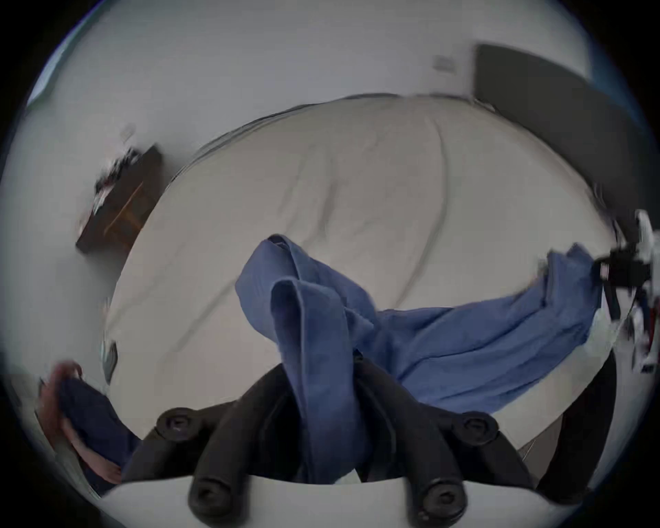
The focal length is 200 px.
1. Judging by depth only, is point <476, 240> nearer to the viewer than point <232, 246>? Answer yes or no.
yes
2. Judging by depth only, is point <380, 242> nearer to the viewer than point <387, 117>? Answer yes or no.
yes
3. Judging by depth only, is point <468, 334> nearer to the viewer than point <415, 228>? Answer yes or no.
yes
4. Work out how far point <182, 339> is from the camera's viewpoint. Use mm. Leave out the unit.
276
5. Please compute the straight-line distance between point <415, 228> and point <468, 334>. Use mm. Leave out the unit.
187
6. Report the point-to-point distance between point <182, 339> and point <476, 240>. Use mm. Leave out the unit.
534
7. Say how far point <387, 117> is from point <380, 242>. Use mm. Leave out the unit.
600
